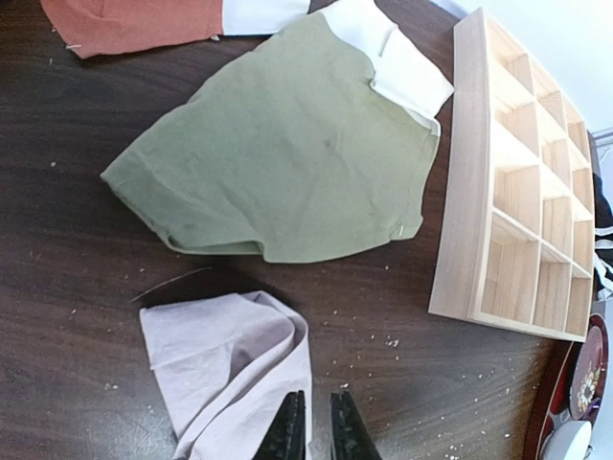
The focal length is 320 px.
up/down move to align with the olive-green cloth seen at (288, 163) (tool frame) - 0.044m up
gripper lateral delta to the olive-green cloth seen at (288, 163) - 0.021m to the left
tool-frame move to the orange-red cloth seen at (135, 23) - 0.132m to the left; 0.155m up; 0.154m forward
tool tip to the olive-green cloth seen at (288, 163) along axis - 0.149m
